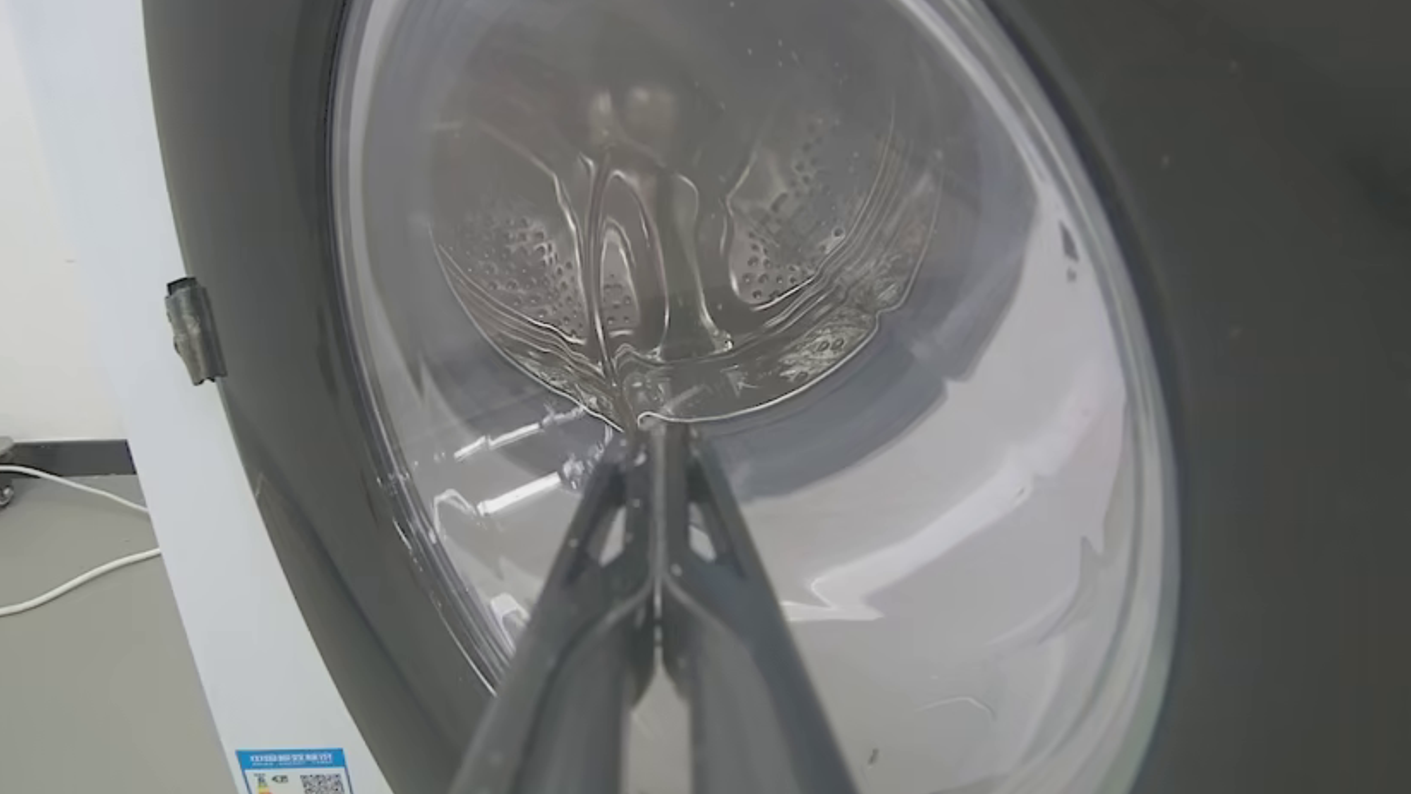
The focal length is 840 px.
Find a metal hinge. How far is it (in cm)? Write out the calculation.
Position in the image: (196, 342)
Edges: (180, 280), (206, 382)
Apparent size = sqrt((206 - 180)^2 + (382 - 280)^2) = 105 px
Physical size: about 4.7 cm
Depth = focal length * physical size / apparent size = 840 * 4.7 / 105 = 37.6 cm
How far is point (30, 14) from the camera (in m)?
0.336
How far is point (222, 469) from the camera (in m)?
0.444
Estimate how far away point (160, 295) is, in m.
0.395
